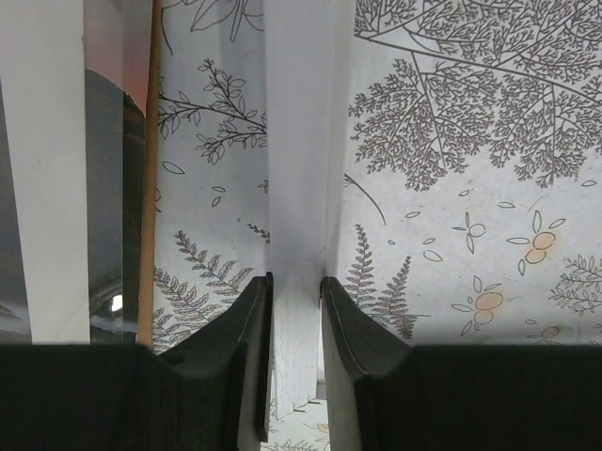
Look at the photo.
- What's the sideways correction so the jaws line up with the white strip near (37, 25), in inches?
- Left by 3.1 in.
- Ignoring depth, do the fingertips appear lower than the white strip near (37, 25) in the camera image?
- Yes.
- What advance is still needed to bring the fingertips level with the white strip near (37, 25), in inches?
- 1.6 in.
